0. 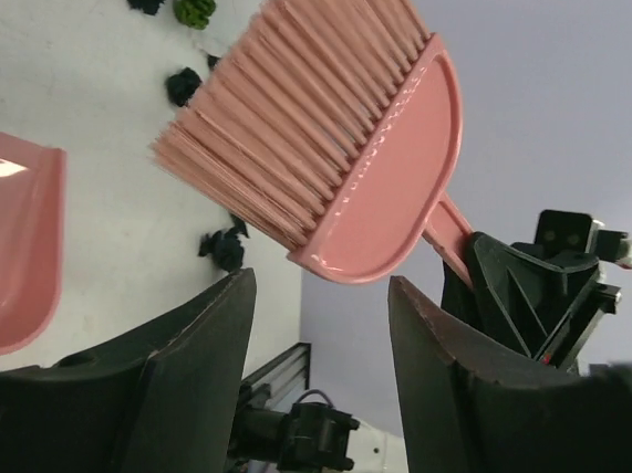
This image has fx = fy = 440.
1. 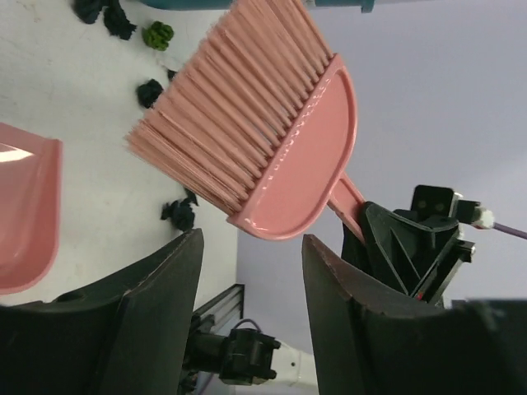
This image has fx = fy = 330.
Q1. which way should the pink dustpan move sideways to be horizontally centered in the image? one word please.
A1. right

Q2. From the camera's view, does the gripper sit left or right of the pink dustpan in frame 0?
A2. right

